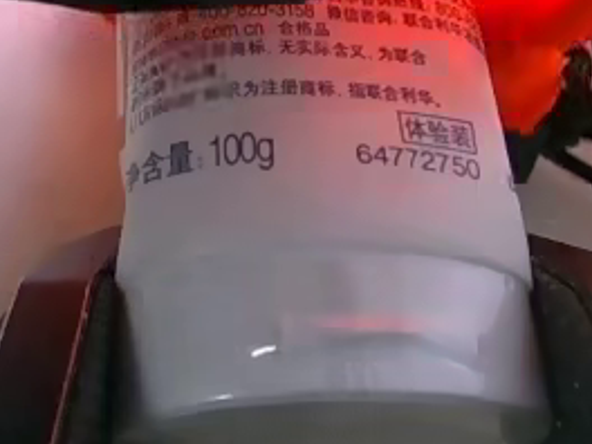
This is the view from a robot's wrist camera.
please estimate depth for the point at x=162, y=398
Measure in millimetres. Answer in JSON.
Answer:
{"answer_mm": 71}
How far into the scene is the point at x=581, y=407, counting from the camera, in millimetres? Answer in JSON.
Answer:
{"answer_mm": 74}
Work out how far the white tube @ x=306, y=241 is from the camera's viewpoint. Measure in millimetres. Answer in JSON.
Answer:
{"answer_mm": 75}
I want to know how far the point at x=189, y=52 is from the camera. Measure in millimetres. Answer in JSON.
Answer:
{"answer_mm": 85}
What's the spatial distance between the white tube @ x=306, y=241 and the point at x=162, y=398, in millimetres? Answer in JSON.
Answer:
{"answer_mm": 17}
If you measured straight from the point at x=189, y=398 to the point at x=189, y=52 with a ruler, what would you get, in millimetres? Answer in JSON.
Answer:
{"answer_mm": 34}
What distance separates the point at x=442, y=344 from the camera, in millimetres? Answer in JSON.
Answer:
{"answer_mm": 73}
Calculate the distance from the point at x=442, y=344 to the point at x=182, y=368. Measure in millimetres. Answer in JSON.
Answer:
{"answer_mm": 21}
